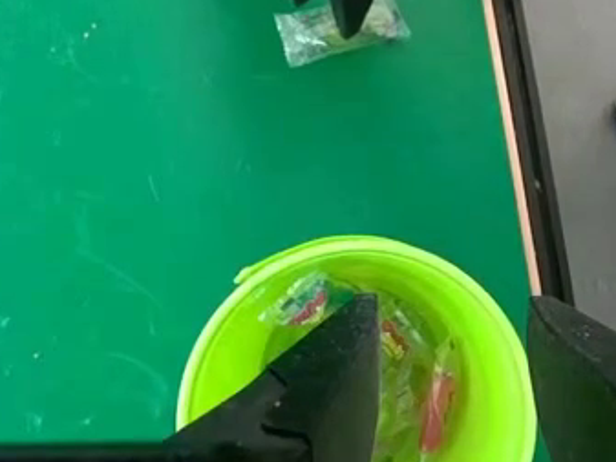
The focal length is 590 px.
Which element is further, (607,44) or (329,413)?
(607,44)

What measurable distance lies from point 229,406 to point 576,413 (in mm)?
48

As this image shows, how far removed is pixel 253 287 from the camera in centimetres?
24.9

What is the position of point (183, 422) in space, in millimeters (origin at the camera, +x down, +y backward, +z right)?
(75, -242, -47)

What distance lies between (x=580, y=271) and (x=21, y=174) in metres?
1.079

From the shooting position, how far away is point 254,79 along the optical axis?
375mm

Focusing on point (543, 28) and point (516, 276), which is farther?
point (543, 28)

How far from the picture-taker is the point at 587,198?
1.174 meters

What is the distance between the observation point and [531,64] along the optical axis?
37.1cm

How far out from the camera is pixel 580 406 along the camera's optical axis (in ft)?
0.253

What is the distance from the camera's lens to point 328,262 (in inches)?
10.22

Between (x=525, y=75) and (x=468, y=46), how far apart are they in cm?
4.2

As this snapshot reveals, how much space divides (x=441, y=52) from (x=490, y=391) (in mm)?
218

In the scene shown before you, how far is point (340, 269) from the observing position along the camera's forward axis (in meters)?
0.293

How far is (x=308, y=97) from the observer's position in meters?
0.373

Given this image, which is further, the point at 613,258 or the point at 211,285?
the point at 613,258

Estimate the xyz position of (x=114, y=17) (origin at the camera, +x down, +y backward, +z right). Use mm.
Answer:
(-131, -381, -116)
